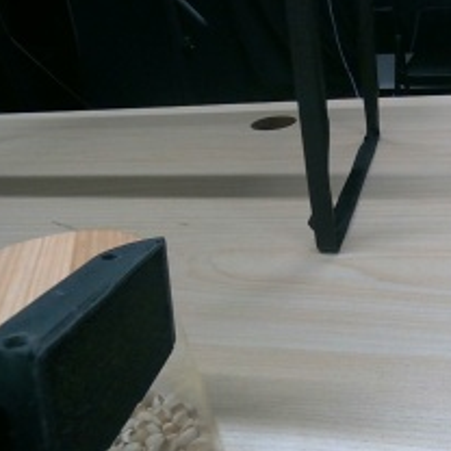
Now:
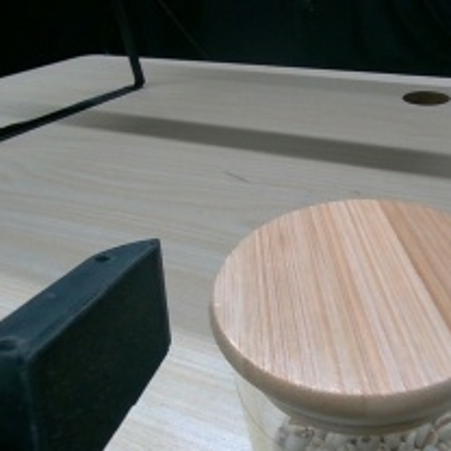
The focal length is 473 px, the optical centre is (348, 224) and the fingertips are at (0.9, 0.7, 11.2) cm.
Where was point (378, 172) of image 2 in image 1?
[208, 200]
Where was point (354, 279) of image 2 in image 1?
[1, 309]
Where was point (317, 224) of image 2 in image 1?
[1, 263]
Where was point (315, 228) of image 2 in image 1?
out of view
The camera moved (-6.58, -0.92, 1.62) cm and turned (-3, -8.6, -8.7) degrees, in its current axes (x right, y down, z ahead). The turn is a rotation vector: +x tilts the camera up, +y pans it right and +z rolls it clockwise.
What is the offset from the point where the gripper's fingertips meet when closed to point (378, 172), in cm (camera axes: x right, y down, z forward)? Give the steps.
Same point in image 1: (208, 200)
Lens distortion: small
Without the rotation = (208, 200) rotated by (3, 8.6, 8.7) degrees = (289, 161)
Shift in x = 289 - 378 = -89 px
Pixels from centre = 289 - 348 = -59 px
Depth = (focal length * move right - pixels from centre * move ahead) / shift = (473 * (-6.58) - (-59) * 1.62) / (-89) = (-3112.34 - (-95.58)) / (-89) = -3016.76 / (-89) = 33.9 cm
Right of the camera = (x - centre x) * depth / focal length = (378 - 348) * 33.9 / 473 = 2.2 cm
Down from the camera = (y - centre y) * depth / focal length = (172 - 224) * 33.9 / 473 = -3.7 cm
Offset = (right, down, depth) - fingertips = (2.2, -3.7, 33.9) - (0.9, 0.7, 11.2) = (1.3, -4.4, 22.7) cm
If I closed now, would that point be between the fingertips? no
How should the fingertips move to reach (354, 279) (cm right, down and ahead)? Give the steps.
Same point in image 1: (1, 309)
Lens distortion: small
Without the rotation = (1, 309) rotated by (3, 8.6, 8.7) degrees = (95, 234)
Shift in x = 95 - 354 = -259 px
Pixels from centre = 95 - 348 = -253 px
Depth = (focal length * move right - pixels from centre * move ahead) / shift = (473 * (-6.58) - (-253) * 1.62) / (-259) = (-3112.34 - (-409.86)) / (-259) = -2702.48 / (-259) = 10.4 cm
Right of the camera = (x - centre x) * depth / focal length = (354 - 348) * 10.4 / 473 = 0.1 cm
Down from the camera = (y - centre y) * depth / focal length = (279 - 224) * 10.4 / 473 = 1.2 cm
Offset = (right, down, depth) - fingertips = (0.1, 1.2, 10.4) - (0.9, 0.7, 11.2) = (-0.8, 0.5, -0.8) cm
If I closed now, would that point be between the fingertips? yes
